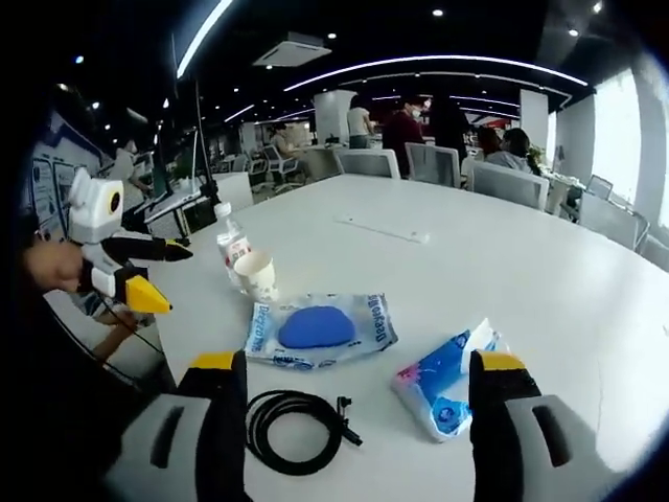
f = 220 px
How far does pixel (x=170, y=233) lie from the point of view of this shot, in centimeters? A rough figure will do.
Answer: around 160 cm
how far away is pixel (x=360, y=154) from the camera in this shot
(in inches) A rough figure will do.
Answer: around 50 in
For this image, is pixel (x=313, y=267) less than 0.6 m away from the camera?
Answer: yes
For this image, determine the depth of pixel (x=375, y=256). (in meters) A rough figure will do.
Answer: around 0.51 m
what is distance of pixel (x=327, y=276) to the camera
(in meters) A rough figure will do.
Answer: around 0.45 m
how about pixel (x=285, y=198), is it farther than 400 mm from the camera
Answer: yes
